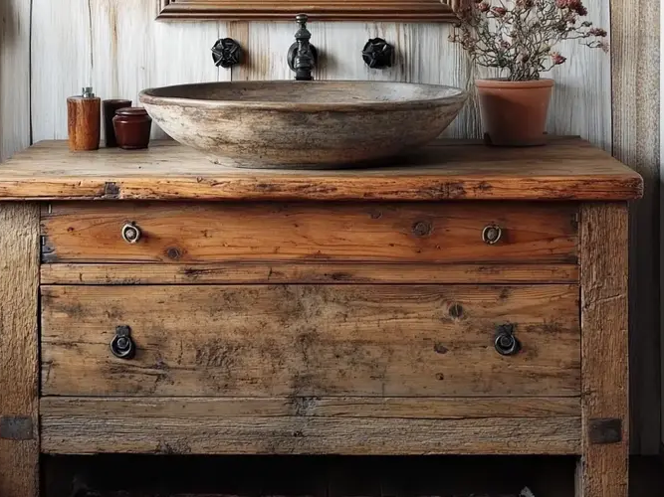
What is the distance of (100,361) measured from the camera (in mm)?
2008

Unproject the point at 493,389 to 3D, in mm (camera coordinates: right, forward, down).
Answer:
(292, 2017, 255)

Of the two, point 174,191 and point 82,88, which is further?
point 82,88

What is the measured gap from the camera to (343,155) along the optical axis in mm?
1959

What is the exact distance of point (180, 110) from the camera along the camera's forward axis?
1938 millimetres

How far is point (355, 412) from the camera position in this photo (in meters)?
2.02

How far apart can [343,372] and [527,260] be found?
0.38 meters

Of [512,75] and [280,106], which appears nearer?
[280,106]

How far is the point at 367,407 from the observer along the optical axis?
202cm

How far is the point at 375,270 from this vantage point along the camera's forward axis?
1987 mm

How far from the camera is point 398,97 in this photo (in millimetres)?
2269

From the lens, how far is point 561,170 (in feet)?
6.51

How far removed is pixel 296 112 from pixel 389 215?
251 millimetres

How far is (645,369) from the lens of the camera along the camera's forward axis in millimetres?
2486

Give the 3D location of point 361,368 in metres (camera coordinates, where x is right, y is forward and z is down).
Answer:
(0.05, 2.01, 0.22)

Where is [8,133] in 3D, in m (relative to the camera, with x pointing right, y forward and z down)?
(-0.71, 2.42, -0.25)

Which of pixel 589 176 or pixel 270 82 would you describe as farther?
pixel 270 82

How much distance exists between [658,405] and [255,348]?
1.01 meters

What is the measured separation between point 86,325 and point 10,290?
149 millimetres

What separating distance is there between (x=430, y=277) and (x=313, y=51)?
65cm

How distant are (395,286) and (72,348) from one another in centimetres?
60
